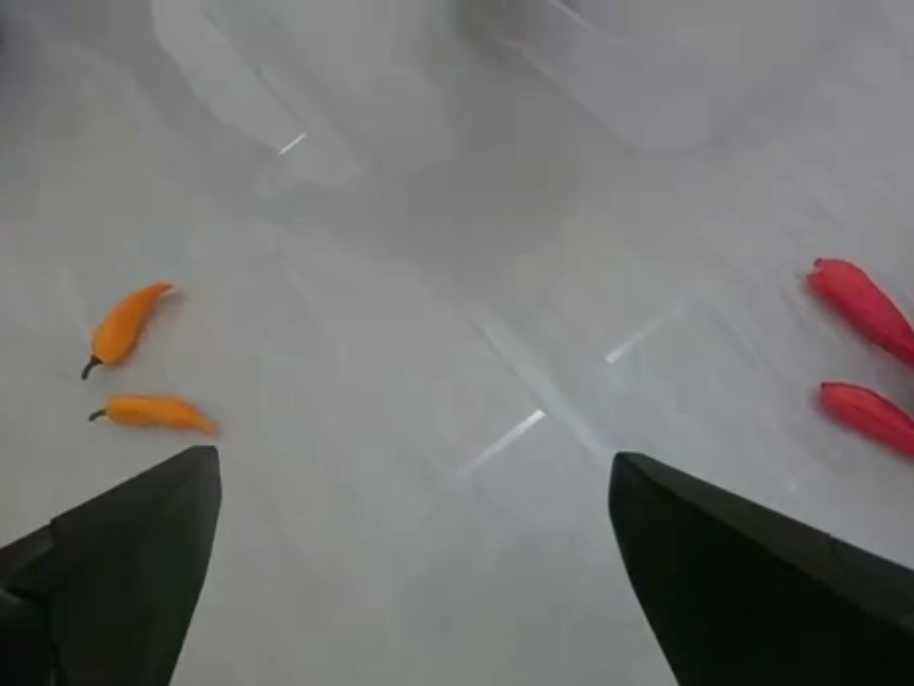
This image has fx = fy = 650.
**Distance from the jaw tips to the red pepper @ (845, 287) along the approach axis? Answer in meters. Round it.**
Roughly 0.15 meters

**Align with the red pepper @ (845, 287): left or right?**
Right

